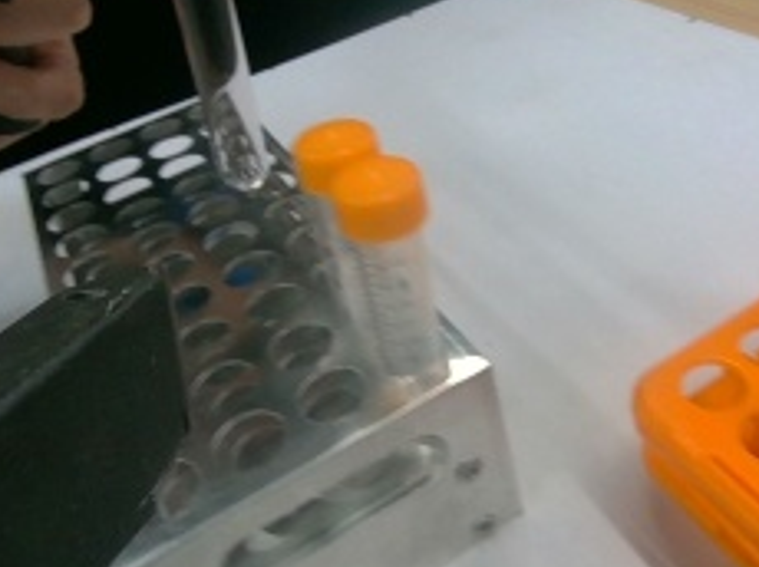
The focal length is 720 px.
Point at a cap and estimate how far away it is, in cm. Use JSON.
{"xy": [377, 192], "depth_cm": 15.7}
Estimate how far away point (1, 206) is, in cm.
45.4
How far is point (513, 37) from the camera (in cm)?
52.4
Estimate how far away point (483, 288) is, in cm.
32.4
